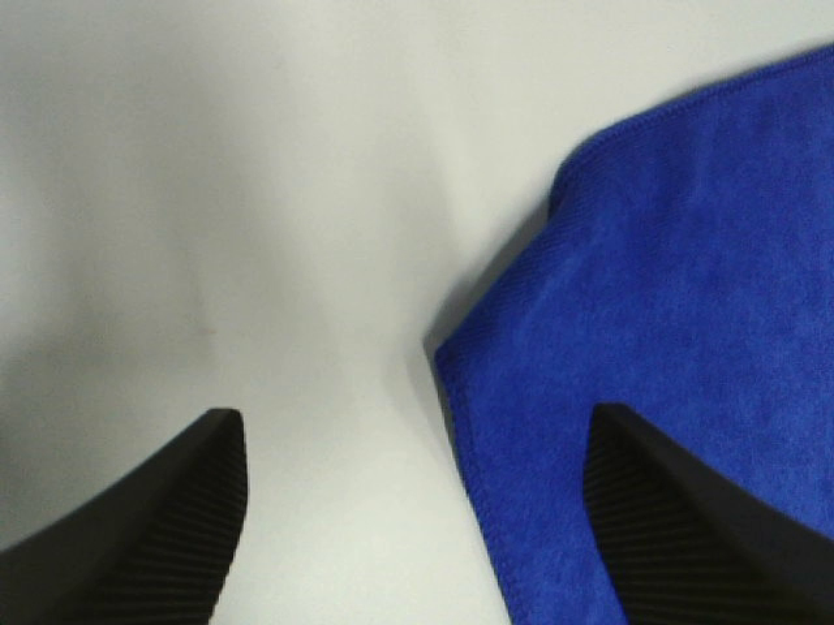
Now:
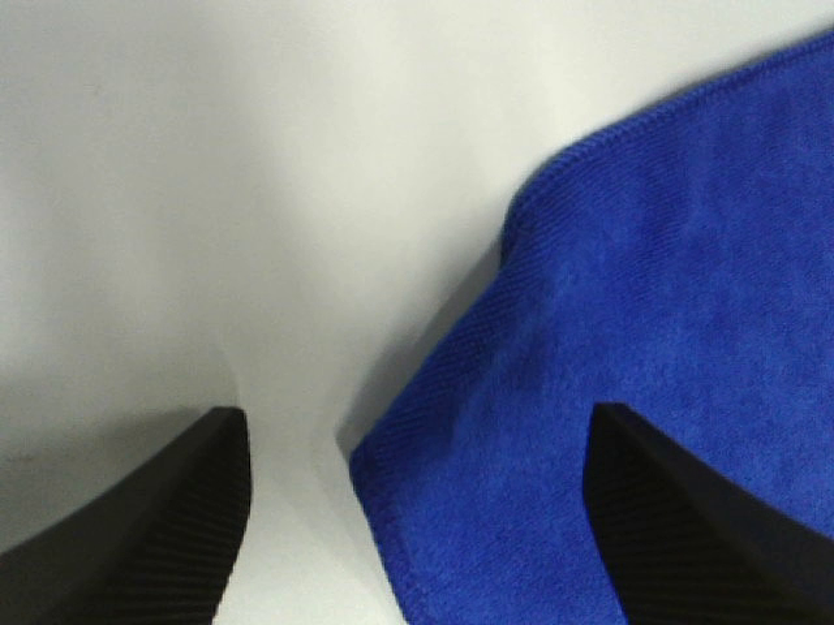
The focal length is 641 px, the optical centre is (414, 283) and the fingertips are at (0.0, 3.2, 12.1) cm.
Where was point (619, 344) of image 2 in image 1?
[635, 288]
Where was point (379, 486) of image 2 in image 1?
[458, 373]
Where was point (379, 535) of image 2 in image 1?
[455, 414]
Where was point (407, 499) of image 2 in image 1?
[476, 387]
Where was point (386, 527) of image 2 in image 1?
[460, 408]
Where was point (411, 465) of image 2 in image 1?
[481, 360]
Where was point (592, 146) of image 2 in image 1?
[621, 130]
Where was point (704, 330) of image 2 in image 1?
[702, 284]
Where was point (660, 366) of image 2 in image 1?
[666, 310]
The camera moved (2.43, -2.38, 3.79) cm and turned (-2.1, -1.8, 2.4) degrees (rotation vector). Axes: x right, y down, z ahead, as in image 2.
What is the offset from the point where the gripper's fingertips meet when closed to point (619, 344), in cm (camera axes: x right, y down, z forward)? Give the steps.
Match in image 1: (635, 288)
Lens distortion: small
With the camera's turn undone = (635, 288) rotated by (2.1, 1.8, -2.4) degrees = (657, 255)
Parallax in y = 255 - 344 = -89 px
Pixels from centre = 255 - 283 = -28 px
Depth = (focal length · move down - pixels from centre · move ahead) / parallax = (641 · (-2.38) - (-28) · 3.79) / (-89) = (-1525.58 - (-106.12)) / (-89) = -1419.46 / (-89) = 15.9 cm
Right of the camera = (x - centre x) · depth / focal length = (619 - 414) · 15.9 / 641 = 5.1 cm
Down from the camera = (y - centre y) · depth / focal length = (344 - 283) · 15.9 / 641 = 1.5 cm
Offset = (right, down, depth) - fingertips = (5.1, 1.5, 15.9) - (0.0, 3.2, 12.1) = (5.1, -1.7, 3.8) cm
Is that point where the fingertips would close? no
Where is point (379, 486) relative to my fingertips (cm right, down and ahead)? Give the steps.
Match in image 1: (458, 373)
Lens distortion: small
With the camera's turn undone = (458, 373) rotated by (2.1, 1.8, -2.4) degrees = (481, 347)
Parallax in y = 347 - 486 = -139 px
Pixels from centre = 347 - 283 = 64 px
Depth = (focal length · move down - pixels from centre · move ahead) / parallax = (641 · (-2.38) - 64 · 3.79) / (-139) = (-1525.58 - 242.56) / (-139) = -1768.14 / (-139) = 12.7 cm
Right of the camera = (x - centre x) · depth / focal length = (379 - 414) · 12.7 / 641 = -0.7 cm
Down from the camera = (y - centre y) · depth / focal length = (486 - 283) · 12.7 / 641 = 4.0 cm
Offset = (right, down, depth) - fingertips = (-0.7, 4.0, 12.7) - (0.0, 3.2, 12.1) = (-0.7, 0.8, 0.6) cm
Is that point where the fingertips would close? maybe
